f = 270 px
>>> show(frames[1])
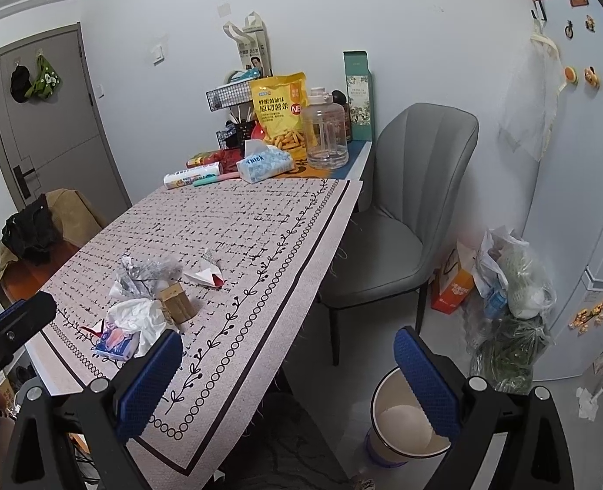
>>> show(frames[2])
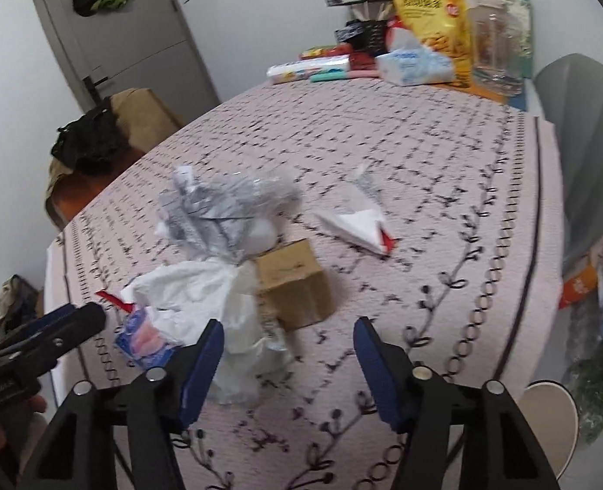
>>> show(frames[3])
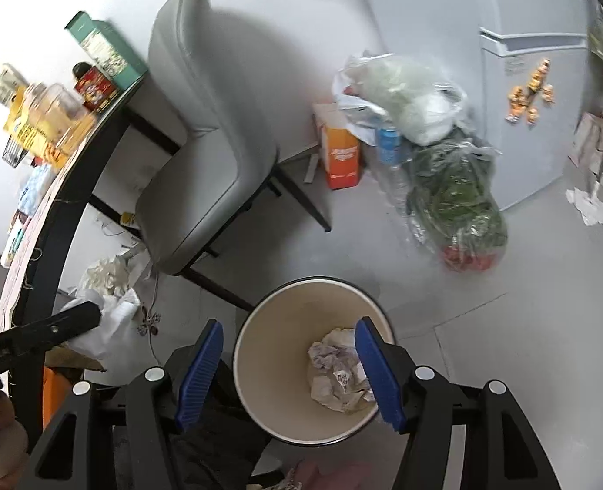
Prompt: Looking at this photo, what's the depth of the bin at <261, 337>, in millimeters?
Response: 424

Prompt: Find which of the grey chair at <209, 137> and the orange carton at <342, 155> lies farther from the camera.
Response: orange carton

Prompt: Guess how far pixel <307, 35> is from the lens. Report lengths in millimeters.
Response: 673

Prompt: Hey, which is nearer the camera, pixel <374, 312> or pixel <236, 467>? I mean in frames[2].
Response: pixel <236, 467>

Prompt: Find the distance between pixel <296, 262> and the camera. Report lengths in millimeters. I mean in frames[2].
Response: 138

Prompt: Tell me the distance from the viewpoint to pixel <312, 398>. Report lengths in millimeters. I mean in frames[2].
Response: 132

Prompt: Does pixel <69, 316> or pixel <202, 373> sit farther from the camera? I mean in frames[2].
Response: pixel <69, 316>

